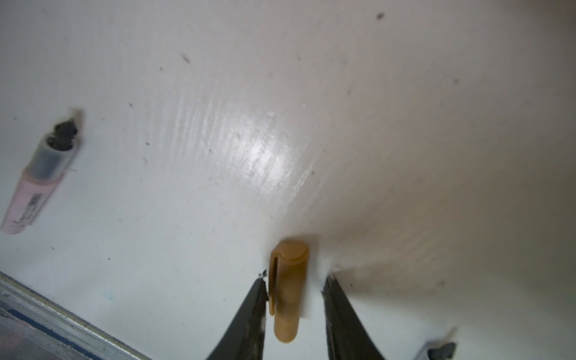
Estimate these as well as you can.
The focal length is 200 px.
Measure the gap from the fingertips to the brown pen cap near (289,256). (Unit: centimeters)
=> Around 2.1 centimeters.
